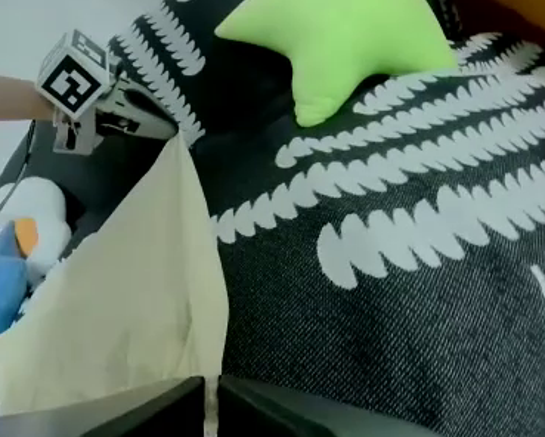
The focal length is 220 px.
farther from camera (pixel 331,344 vs pixel 260,174): pixel 260,174
camera-nearest of pixel 381,242 and pixel 77,127: pixel 381,242
pixel 48,112 camera distance: 0.214 metres
depth margin pixel 415,197 over pixel 288,343: 0.047 metres
3D dist pixel 415,197 to pixel 331,344: 0.121 metres
